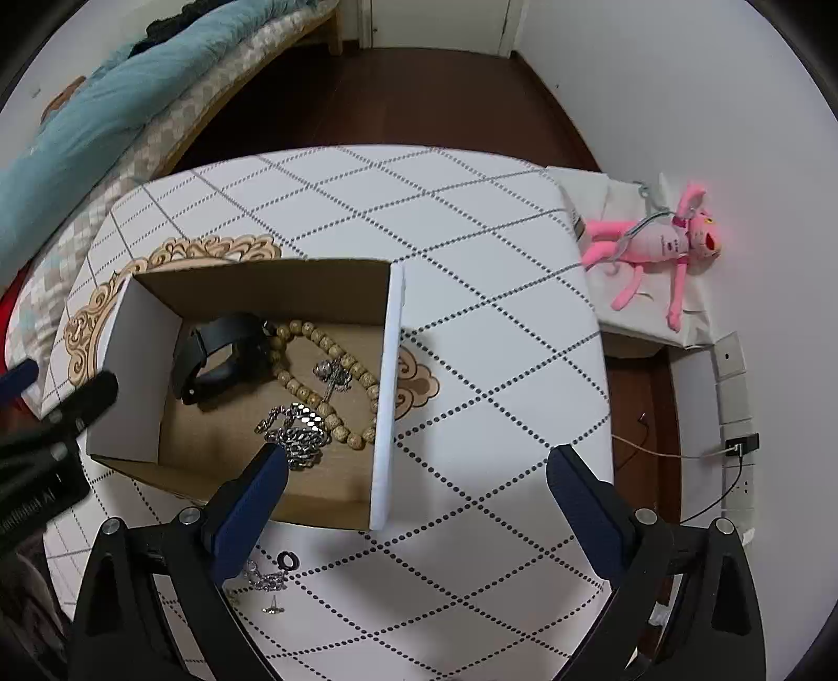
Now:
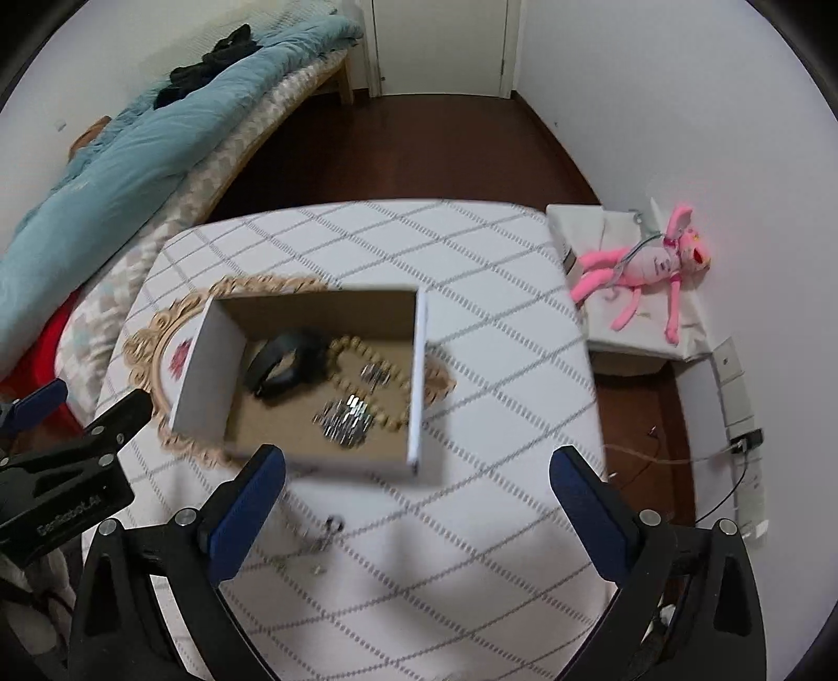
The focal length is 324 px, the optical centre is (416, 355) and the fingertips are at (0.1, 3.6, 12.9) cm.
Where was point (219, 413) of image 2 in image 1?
[148, 417]
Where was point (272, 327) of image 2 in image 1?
[207, 308]
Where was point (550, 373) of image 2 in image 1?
[558, 376]
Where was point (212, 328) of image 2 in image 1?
[132, 314]
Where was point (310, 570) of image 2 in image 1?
[265, 606]
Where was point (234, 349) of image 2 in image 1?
[164, 337]
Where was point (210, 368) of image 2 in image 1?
[132, 366]
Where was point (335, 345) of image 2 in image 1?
[283, 331]
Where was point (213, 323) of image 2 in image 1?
[134, 308]
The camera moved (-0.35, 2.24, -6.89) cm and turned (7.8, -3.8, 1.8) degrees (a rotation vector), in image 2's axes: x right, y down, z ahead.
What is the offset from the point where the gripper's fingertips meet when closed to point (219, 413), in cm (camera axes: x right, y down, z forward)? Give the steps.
In image 1: (148, 417)
Lens distortion: too large to triangulate
Depth ≈ 23.7 cm
Right of the camera ≈ -16.9 cm
Down from the camera ≈ 5.0 cm
From the fingertips = (right, down, depth) - fingertips = (-16.9, 5.0, 23.7) - (0.1, 3.6, 12.9) = (-17.0, 1.4, 10.8) cm
Would the fingertips close on that exact spot? no
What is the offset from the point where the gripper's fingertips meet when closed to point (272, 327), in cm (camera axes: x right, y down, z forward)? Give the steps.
In image 1: (207, 308)
Lens distortion: too large to triangulate
Depth ≈ 26.4 cm
Right of the camera ≈ -12.7 cm
Down from the camera ≈ -2.5 cm
From the fingertips = (right, down, depth) - fingertips = (-12.7, -2.5, 26.4) - (0.1, 3.6, 12.9) = (-12.8, -6.1, 13.5) cm
Would the fingertips close on that exact spot? no
